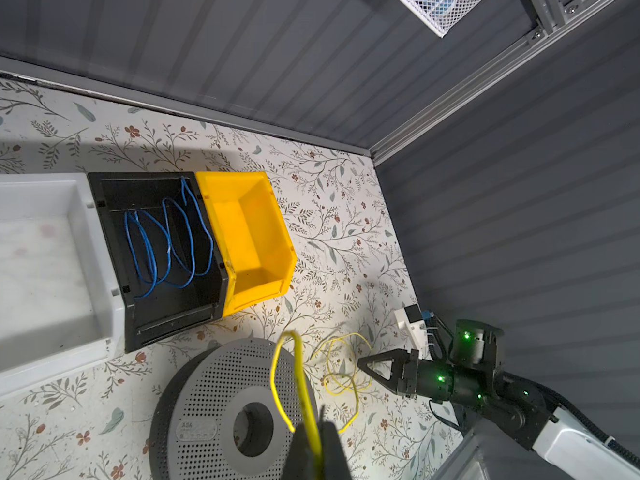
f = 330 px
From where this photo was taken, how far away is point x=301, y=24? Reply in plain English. That's 50.9 cm.
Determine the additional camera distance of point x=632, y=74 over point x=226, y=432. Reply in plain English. 24.5 cm.
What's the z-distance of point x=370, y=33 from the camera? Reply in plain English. 56.7 cm.
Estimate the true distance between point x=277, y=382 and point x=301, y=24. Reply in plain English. It's about 48.8 cm.
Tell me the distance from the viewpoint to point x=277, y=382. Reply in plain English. About 41.6 cm.
